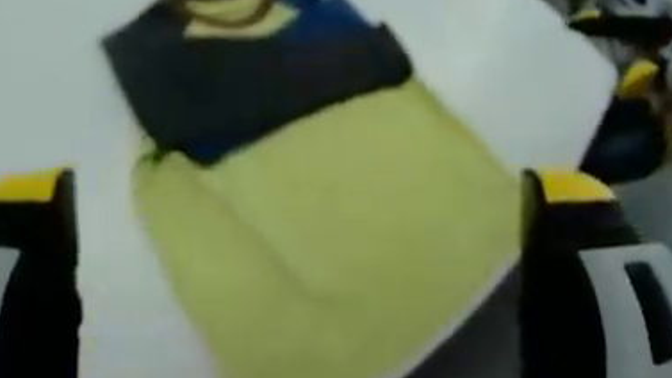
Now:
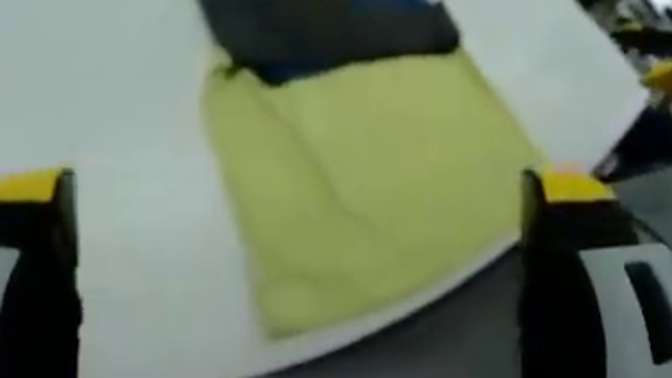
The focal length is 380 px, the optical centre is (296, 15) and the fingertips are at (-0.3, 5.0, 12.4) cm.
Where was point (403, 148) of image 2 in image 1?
[363, 211]
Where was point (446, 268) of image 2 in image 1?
[428, 332]
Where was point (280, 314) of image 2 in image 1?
out of view
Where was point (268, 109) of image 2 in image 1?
[205, 194]
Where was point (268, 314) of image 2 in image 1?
out of view
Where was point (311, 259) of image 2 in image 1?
[279, 352]
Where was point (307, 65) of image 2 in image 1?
[242, 132]
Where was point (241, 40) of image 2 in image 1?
[166, 114]
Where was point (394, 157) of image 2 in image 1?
[354, 223]
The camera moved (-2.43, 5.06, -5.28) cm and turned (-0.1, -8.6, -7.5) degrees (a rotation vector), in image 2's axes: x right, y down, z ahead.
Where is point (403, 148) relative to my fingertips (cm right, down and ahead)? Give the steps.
Match in image 1: (363, 211)
Lens distortion: too large to triangulate
Depth ≈ 34.1 cm
Right of the camera ≈ 10.4 cm
Down from the camera ≈ 12.9 cm
From the fingertips = (right, down, depth) − fingertips = (10.4, 12.9, 34.1) − (-0.3, 5.0, 12.4) = (10.7, 7.9, 21.7) cm
If I closed now, would that point be between the fingertips? no
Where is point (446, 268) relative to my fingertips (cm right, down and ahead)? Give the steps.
Match in image 1: (428, 332)
Lens distortion: too large to triangulate
Depth ≈ 25.3 cm
Right of the camera ≈ 12.9 cm
Down from the camera ≈ 21.6 cm
From the fingertips = (right, down, depth) − fingertips = (12.9, 21.6, 25.3) − (-0.3, 5.0, 12.4) = (13.2, 16.6, 12.9) cm
If I closed now, would that point be between the fingertips? no
